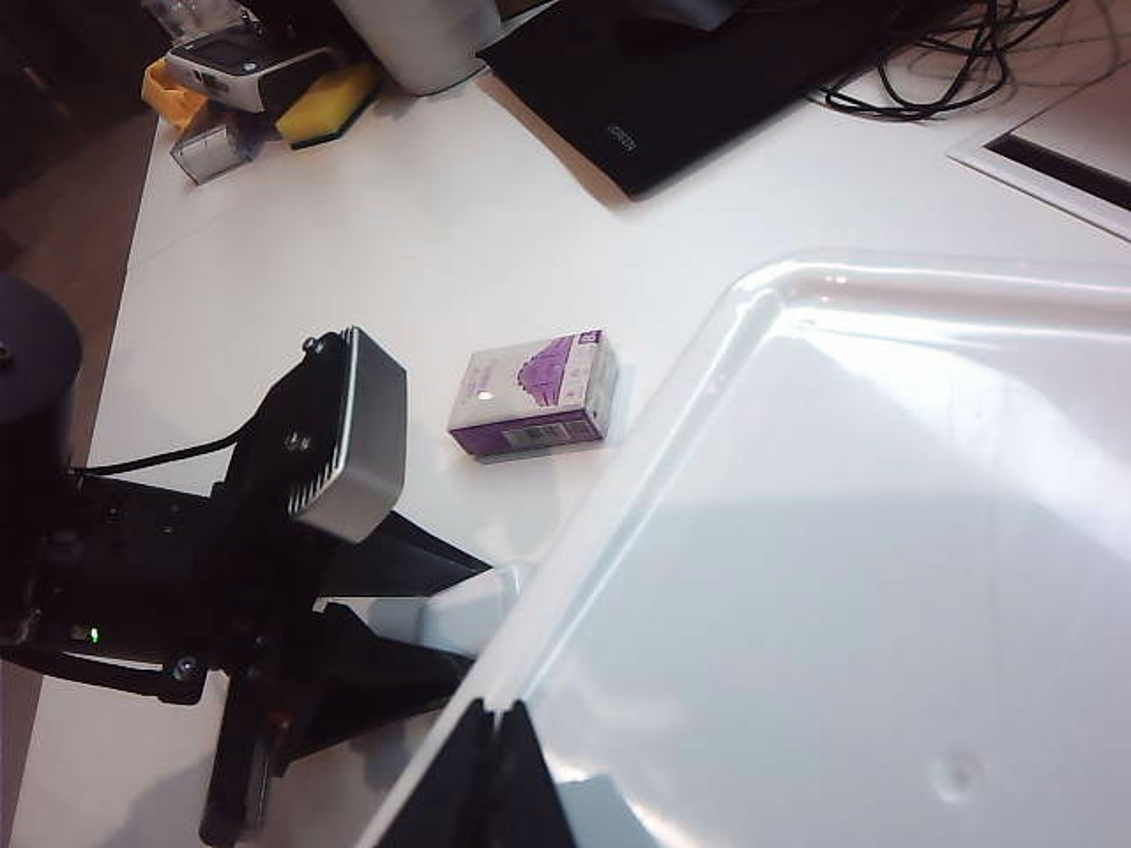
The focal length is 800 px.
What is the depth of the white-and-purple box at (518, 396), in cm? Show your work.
Real size: about 8.1 cm
Edges: (454, 406), (615, 382)
Size in the image = sqrt((615 - 454)^2 + (406 - 382)^2) = 163 px
Distance from the camera = focal length * real size / size in the image = 800 * 8.1 / 163 = 39.8 cm
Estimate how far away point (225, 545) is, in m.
0.25
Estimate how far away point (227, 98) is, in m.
0.90
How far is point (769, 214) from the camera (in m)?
0.45
